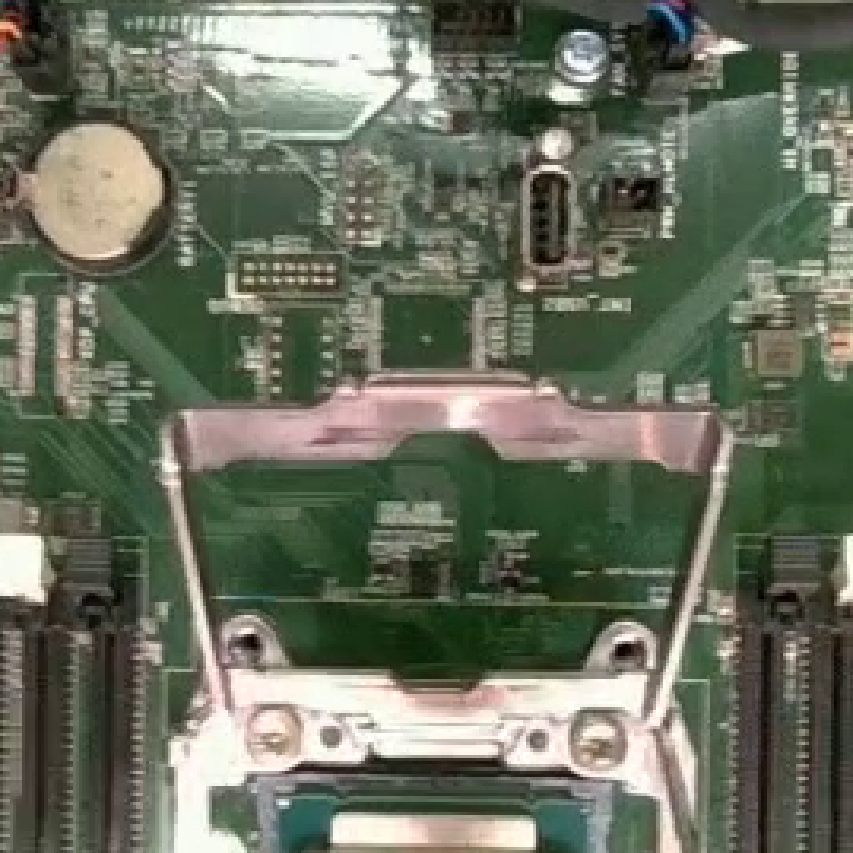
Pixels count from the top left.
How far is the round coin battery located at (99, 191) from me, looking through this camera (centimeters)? 18.1
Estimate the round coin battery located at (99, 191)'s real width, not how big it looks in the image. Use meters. 0.020
